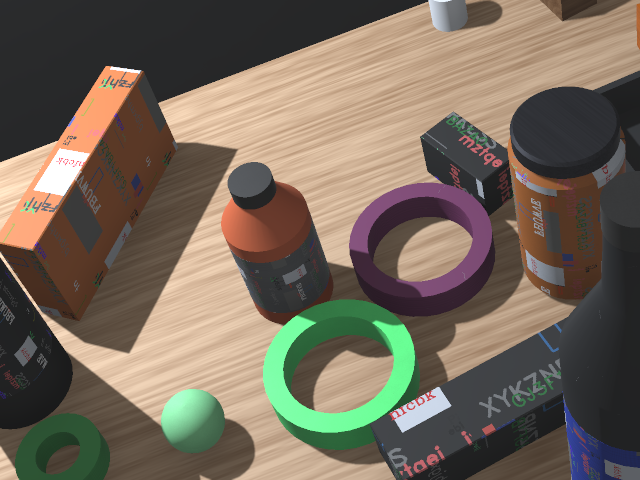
Q1. Which sits further from the lens, the jar at (563, 185) or the box at (468, 161)?
A1. box

Q2. What's the 3D distance the box at (468, 161) to the jar at (563, 185)? (in m) Number only.
A2. 0.147

Q3. For this image, is the surface at (366, 227) less than 0.4 meters away from the camera? Return a boolean.
A3. False

Q4. Compute the norm of the vector from the surface at (560, 93) to the surface at (151, 70). (in m) Number only.
A4. 0.701

Q5. The surface at (172, 411) is how far from the surface at (131, 91)? (in m) Number only.
A5. 0.263

Q6. is the surface at (78, 237) more distant from the lens than the surface at (151, 70)
Return a boolean.
A6. False

